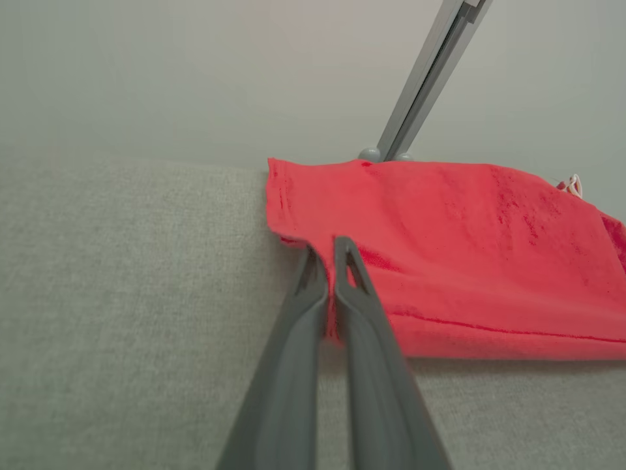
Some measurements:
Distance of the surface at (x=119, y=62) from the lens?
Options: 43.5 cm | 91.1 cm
43.5 cm
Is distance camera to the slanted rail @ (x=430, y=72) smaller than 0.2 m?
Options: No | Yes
No
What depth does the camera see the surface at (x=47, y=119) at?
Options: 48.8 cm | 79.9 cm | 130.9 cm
48.8 cm
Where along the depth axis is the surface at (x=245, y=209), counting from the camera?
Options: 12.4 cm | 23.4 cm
23.4 cm
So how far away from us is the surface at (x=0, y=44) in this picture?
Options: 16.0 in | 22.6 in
16.0 in
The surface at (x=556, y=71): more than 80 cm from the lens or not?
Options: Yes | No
No
